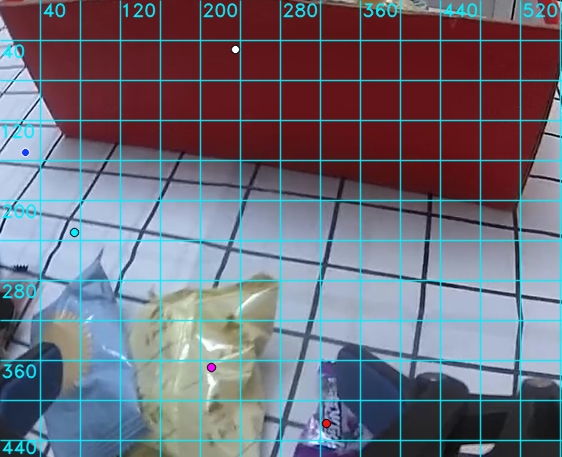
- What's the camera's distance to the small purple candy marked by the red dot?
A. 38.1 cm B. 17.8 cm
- B
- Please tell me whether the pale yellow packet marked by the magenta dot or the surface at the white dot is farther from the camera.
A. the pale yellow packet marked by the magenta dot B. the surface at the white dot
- B
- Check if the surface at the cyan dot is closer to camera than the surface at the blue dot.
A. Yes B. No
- A
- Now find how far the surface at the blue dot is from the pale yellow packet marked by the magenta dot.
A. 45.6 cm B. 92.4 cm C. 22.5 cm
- C
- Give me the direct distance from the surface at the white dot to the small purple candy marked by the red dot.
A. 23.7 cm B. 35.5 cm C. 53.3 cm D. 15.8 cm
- D
